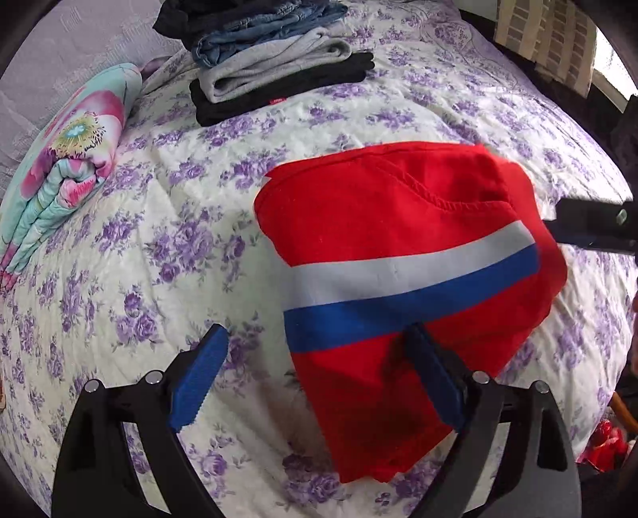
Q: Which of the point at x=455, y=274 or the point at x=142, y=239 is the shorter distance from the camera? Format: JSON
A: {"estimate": "point at x=455, y=274"}
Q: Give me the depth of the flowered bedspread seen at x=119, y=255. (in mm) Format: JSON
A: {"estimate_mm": 173}
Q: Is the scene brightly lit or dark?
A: Brightly lit
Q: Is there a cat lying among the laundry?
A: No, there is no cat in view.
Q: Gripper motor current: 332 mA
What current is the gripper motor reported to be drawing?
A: 332 mA
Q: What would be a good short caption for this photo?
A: Robot grippers folding laundry
